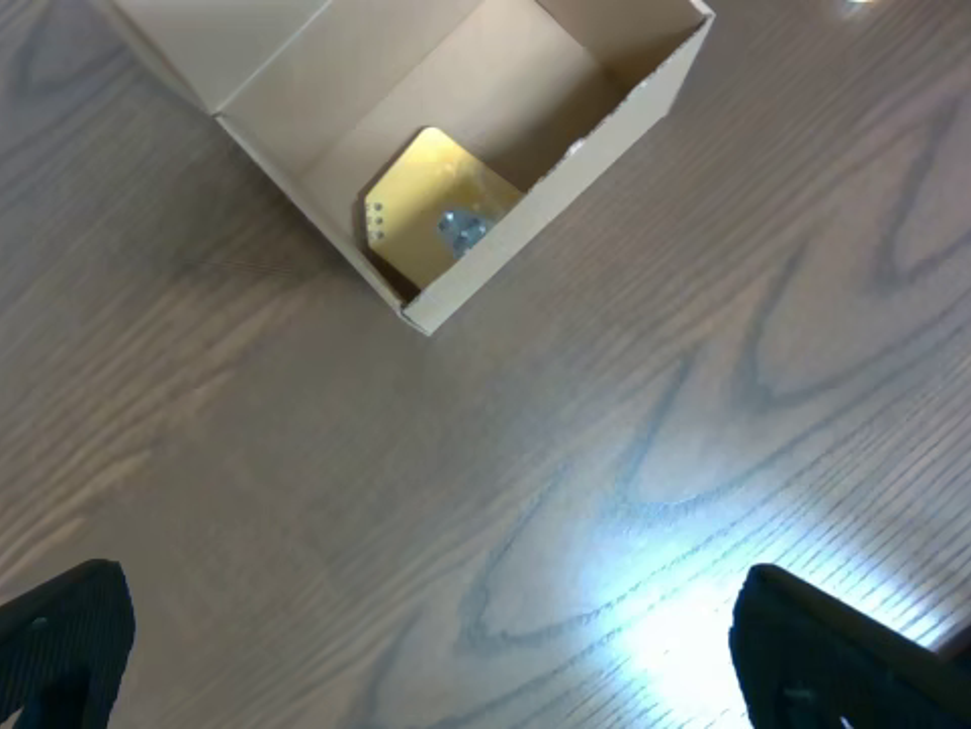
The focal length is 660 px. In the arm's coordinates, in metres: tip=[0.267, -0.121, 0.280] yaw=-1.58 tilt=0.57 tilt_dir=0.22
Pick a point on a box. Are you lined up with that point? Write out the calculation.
Box: at (324, 77)
Where the gripper would land: (492, 473)
Gap right in the picture ≈ -0.088 m
Gap up in the picture ≈ 0.212 m
Picture right, in the arm's axes = (cos(yaw), sin(yaw)) = (cos(-1.58), sin(-1.58)) = (-0.009, -1.000)
Picture up, in the arm's axes = (-sin(yaw), cos(yaw)) = (1.000, -0.009)
Move = gap right * picture right + gap up * picture up = -0.088 * (-0.009, -1.000) + 0.212 * (1.000, -0.009) = (0.213, 0.086) m
New position = tip + move = (0.267, -0.121) + (0.213, 0.086) = (0.480, -0.035) m
Length of the move = sqrt(0.213^2 + 0.086^2) = 0.230 m
Lined up (within 0.02 m)? 0.230 >= 0.02, so no
